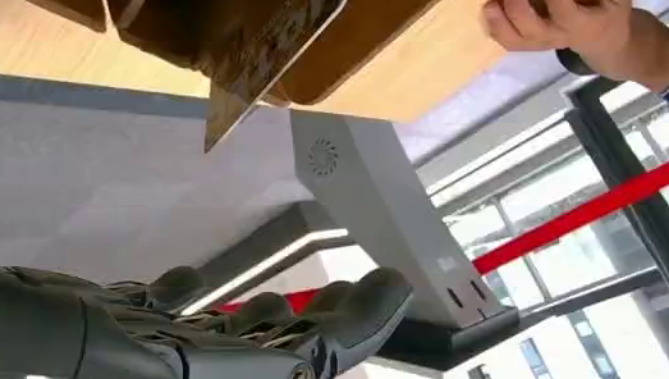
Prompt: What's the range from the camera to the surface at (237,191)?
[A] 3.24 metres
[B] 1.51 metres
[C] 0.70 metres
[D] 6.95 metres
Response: A

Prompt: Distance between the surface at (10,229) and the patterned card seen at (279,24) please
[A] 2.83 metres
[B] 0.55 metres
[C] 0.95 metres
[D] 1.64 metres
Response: A

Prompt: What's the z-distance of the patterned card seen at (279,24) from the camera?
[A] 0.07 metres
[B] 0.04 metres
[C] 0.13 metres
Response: C

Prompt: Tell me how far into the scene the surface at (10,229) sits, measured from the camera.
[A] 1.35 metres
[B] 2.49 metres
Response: B

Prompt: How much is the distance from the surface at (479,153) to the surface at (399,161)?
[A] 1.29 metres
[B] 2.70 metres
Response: B

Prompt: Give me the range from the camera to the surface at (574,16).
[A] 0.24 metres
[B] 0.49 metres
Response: B

